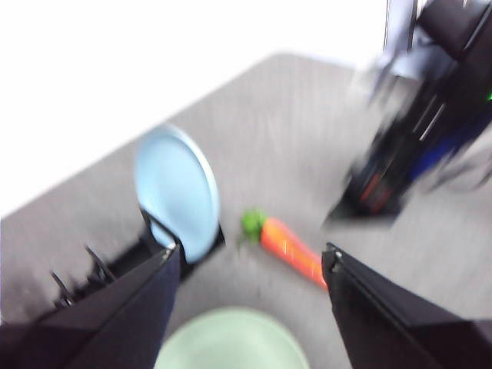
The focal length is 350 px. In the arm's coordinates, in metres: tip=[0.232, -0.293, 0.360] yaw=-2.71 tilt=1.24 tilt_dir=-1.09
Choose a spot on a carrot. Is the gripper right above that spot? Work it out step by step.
Carrot: pixel (292, 247)
Spot straight below the gripper: below the picture
Gap right in the picture ≈ 0.017 m
Gap up in the picture ≈ 0.257 m
Picture right, in the arm's axes = (cos(yaw), sin(yaw)) = (cos(-2.71), sin(-2.71)) = (-0.908, -0.418)
Picture up, in the arm's axes = (-sin(yaw), cos(yaw)) = (0.418, -0.908)
Move = gap right * picture right + gap up * picture up = 0.017 * (-0.908, -0.418) + 0.257 * (0.418, -0.908) = (0.092, -0.240) m
Target = tip + move = (0.232, -0.293) + (0.092, -0.240) = (0.324, -0.533) m
Distance to move = sqrt(0.092^2 + (-0.240)^2) = 0.257 m
Lined up (within 0.02 m)? 0.257 >= 0.02, so no
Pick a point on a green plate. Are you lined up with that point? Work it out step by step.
Green plate: pixel (231, 341)
Spot straight below the gripper: below the picture
Gap right in the picture ≈ -0.076 m
Gap up in the picture ≈ 0.141 m
Picture right, in the arm's axes = (cos(yaw), sin(yaw)) = (cos(-2.71), sin(-2.71)) = (-0.908, -0.418)
Picture up, in the arm's axes = (-sin(yaw), cos(yaw)) = (0.418, -0.908)
Move = gap right * picture right + gap up * picture up = -0.076 * (-0.908, -0.418) + 0.141 * (0.418, -0.908) = (0.128, -0.096) m
Target = tip + move = (0.232, -0.293) + (0.128, -0.096) = (0.360, -0.389) m
Distance to move = sqrt(0.128^2 + (-0.096)^2) = 0.160 m
Lined up (within 0.02 m)? 0.160 >= 0.02, so no
